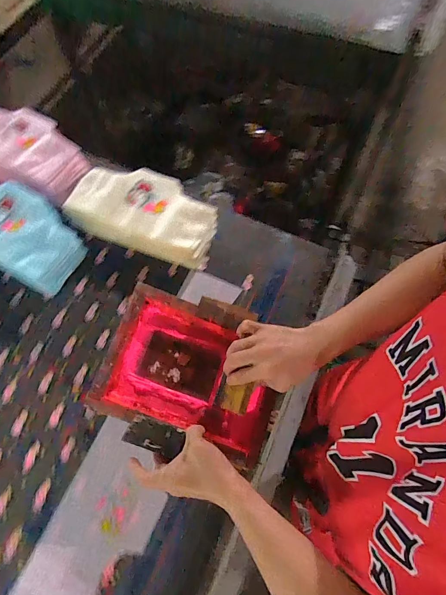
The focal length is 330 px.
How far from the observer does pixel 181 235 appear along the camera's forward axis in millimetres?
631

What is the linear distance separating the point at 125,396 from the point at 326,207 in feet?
5.065

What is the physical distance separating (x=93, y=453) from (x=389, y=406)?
0.467m

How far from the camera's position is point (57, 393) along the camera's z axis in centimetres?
58.5

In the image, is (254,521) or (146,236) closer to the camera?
(254,521)

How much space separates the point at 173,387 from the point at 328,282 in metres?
0.379

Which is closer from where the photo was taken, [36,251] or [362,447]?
[362,447]

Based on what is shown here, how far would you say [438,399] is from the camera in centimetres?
28.0

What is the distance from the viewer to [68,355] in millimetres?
612

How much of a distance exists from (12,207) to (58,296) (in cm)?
19.5

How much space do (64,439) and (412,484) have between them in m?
0.524

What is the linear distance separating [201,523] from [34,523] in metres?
0.265

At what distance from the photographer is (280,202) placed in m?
1.685

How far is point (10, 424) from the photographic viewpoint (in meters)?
0.561

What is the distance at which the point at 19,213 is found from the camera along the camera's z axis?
641mm

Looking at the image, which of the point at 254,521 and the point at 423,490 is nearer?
the point at 423,490

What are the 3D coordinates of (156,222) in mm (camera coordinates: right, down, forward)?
(-127, -142, 636)

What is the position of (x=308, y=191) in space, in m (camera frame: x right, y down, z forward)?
(0.436, -0.541, 1.726)

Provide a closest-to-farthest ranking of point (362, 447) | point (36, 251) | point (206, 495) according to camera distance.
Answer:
point (362, 447)
point (206, 495)
point (36, 251)

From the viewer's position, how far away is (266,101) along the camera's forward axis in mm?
1843

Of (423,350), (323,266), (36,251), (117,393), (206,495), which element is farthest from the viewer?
(323,266)

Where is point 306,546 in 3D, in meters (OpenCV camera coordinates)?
(0.096, 0.287, 0.370)

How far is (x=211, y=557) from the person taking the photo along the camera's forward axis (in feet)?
1.616
